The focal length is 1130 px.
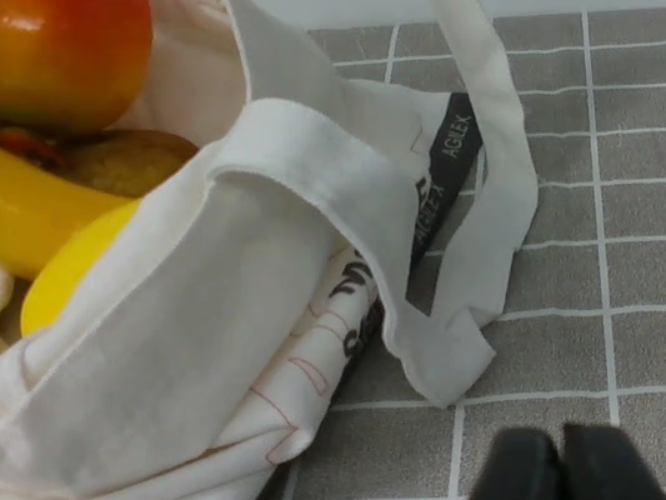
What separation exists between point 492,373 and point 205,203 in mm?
110

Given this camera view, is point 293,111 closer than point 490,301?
Yes

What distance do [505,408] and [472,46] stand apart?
152 millimetres

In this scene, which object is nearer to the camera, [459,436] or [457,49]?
[459,436]

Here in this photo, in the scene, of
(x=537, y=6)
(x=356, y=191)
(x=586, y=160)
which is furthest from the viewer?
(x=537, y=6)

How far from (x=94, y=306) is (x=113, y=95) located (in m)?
0.117

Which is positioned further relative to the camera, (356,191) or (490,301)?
(490,301)

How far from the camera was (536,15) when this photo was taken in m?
0.532

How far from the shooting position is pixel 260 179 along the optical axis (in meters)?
0.310

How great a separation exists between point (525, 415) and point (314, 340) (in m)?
0.066

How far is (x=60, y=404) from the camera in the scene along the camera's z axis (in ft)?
0.954

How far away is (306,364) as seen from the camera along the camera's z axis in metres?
0.332

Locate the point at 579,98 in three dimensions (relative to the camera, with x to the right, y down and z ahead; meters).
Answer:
(0.102, -0.064, 0.466)

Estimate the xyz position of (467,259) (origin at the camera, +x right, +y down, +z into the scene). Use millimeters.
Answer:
(46, 3, 389)

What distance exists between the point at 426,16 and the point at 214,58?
166mm

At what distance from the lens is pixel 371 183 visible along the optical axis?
0.286m

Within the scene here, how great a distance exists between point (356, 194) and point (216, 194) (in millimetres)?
39

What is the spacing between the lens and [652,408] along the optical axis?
0.324 m

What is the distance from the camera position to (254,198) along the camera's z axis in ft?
1.020

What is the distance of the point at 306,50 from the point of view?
0.361 meters

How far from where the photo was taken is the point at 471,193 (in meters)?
0.432

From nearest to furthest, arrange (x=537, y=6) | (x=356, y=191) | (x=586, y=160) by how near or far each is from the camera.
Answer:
(x=356, y=191)
(x=586, y=160)
(x=537, y=6)

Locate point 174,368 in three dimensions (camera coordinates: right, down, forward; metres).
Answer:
(-0.040, 0.030, 0.304)
